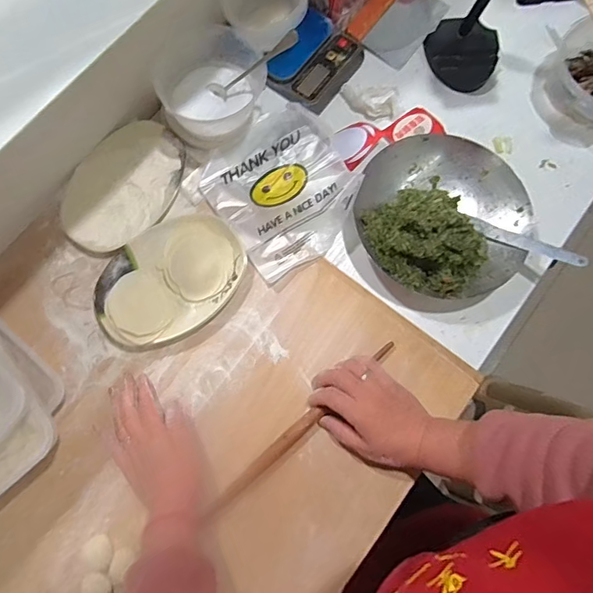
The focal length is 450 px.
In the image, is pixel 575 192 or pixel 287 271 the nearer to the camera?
pixel 287 271

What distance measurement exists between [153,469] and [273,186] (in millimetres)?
383

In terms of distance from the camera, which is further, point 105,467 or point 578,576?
point 105,467

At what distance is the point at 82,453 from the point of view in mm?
543

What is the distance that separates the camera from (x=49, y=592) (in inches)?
20.35

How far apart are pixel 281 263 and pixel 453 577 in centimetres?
36.3

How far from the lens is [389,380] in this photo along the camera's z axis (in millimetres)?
561

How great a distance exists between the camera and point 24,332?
21.59 inches

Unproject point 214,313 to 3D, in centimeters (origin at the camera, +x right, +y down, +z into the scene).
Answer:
(-10.6, 1.9, 56.2)

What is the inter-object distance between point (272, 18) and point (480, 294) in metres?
0.476

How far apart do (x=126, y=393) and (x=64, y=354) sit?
0.105 metres

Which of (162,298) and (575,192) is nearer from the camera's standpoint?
(162,298)

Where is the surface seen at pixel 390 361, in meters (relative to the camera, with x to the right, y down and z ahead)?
(0.110, 0.075, 0.582)

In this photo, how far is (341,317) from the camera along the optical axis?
0.592 meters

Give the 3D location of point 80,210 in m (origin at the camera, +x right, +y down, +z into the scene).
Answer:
(-0.296, -0.117, 0.567)

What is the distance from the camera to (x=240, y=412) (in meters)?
0.557

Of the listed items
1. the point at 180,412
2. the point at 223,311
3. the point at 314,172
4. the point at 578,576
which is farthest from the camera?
the point at 314,172

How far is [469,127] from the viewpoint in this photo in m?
0.673

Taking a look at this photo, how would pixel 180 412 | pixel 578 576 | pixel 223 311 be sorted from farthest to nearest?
pixel 223 311, pixel 180 412, pixel 578 576

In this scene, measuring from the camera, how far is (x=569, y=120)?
0.692 meters

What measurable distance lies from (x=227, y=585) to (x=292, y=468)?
0.141 m

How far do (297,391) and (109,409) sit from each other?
231 mm

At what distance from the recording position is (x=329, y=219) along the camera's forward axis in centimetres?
62.1
